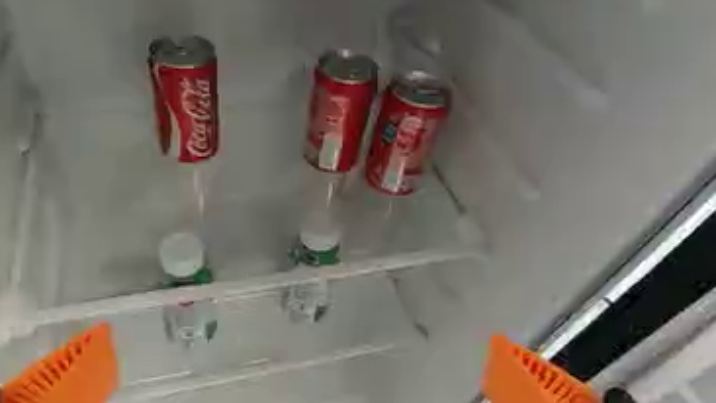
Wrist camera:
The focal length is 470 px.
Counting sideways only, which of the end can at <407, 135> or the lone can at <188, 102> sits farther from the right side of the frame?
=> the lone can
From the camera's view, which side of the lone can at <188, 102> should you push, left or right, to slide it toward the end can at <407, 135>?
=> left
